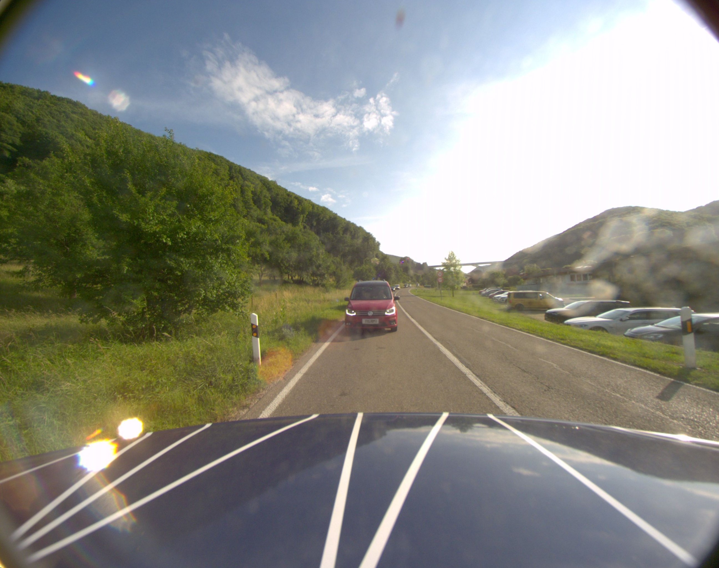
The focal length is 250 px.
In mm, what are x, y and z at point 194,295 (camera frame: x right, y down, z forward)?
(-5245, 264, 7977)

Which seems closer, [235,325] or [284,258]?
[235,325]

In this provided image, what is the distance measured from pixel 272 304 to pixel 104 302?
10407mm

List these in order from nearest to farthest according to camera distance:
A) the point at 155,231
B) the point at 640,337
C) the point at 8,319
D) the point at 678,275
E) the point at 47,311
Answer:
1. the point at 155,231
2. the point at 640,337
3. the point at 8,319
4. the point at 47,311
5. the point at 678,275

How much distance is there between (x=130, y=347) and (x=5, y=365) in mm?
2116

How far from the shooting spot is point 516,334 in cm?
860

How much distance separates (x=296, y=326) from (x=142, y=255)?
551 centimetres

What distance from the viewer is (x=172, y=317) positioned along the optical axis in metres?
7.85

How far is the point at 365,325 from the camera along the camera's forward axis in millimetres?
7952

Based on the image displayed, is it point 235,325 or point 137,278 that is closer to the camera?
point 137,278

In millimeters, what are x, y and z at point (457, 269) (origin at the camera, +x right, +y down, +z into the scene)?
(16195, -2858, 42586)

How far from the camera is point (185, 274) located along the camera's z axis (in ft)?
22.9

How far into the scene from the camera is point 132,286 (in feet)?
22.1

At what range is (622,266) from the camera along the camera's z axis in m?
30.5

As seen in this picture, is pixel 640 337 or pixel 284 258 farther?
pixel 284 258

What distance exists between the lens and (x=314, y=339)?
751 cm

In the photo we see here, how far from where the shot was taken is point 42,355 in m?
5.40

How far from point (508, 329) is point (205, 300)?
34.2 ft

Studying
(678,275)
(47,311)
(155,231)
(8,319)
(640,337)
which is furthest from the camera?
(678,275)

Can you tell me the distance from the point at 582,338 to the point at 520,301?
18.2 metres

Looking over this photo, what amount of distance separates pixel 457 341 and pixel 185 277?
7.88 metres

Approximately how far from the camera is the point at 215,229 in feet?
30.7

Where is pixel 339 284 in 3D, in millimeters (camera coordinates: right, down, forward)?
(-3425, -387, 39948)
